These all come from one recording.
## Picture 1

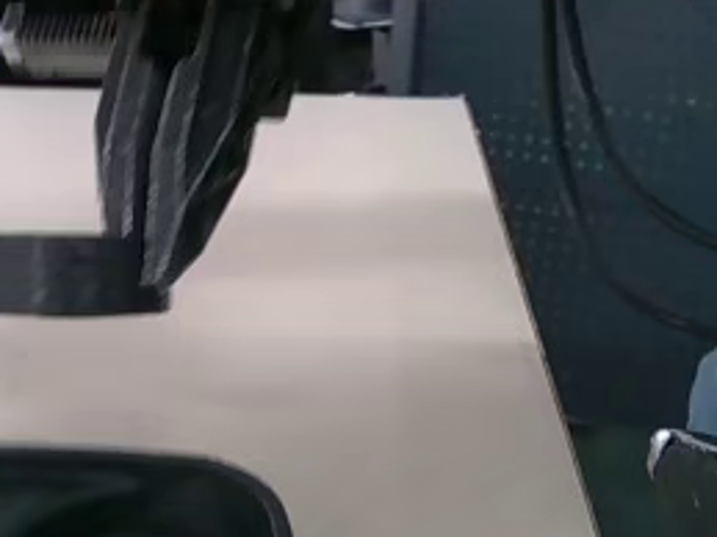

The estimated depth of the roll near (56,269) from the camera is 254 mm.
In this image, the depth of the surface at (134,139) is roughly 267 mm.
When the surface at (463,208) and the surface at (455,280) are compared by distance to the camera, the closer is the surface at (455,280).
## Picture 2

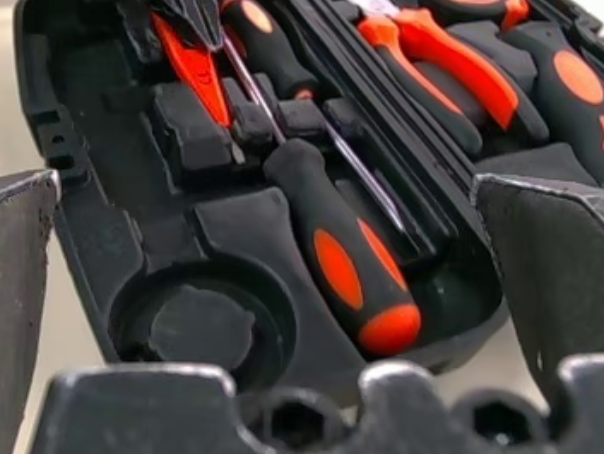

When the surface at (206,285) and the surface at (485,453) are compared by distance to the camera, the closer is the surface at (485,453).
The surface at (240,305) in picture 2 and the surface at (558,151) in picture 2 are 155 mm apart.
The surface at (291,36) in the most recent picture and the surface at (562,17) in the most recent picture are 149 mm apart.
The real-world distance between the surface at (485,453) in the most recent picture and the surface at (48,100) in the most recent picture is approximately 250 mm.
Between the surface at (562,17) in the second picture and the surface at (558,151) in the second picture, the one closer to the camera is the surface at (558,151) in the second picture.
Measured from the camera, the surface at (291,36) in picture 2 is 337 mm away.
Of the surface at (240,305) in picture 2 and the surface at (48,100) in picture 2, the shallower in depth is the surface at (240,305) in picture 2.
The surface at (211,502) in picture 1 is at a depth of 247 mm.
